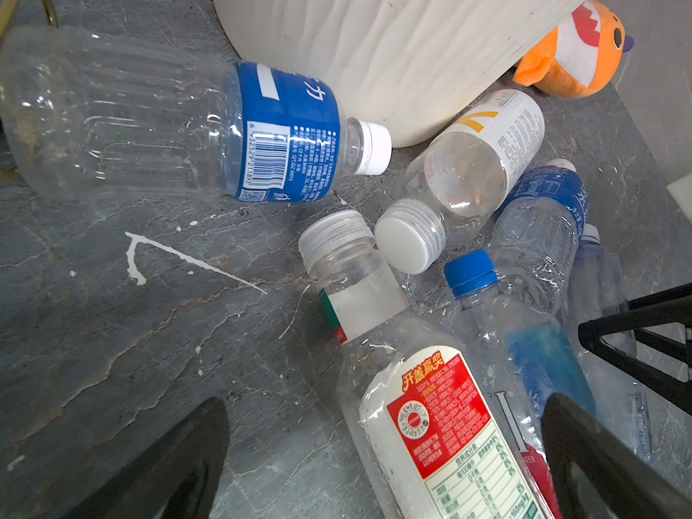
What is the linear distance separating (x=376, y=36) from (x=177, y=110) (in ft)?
0.329

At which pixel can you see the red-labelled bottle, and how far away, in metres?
(442, 411), 0.139 metres

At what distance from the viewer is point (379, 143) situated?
193mm

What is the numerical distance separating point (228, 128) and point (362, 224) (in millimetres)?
78

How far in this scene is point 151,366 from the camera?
0.529 feet

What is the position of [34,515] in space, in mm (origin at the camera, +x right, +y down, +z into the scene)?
(-107, 83, 138)

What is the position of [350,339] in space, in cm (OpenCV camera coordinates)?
(0.3, 3.6, 16.6)

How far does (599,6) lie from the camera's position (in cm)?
31.6

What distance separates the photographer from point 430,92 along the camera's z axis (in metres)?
0.194

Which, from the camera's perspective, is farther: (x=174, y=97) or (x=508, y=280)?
(x=508, y=280)

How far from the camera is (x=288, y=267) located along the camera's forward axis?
0.197 m

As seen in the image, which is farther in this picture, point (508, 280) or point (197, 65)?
point (508, 280)

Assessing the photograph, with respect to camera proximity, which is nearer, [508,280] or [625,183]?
[508,280]

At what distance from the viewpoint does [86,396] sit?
151 millimetres

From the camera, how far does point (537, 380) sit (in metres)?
0.168

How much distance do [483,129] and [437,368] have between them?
0.154 m

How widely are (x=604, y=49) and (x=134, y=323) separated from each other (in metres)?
0.475

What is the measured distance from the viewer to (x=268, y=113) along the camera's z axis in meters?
0.147
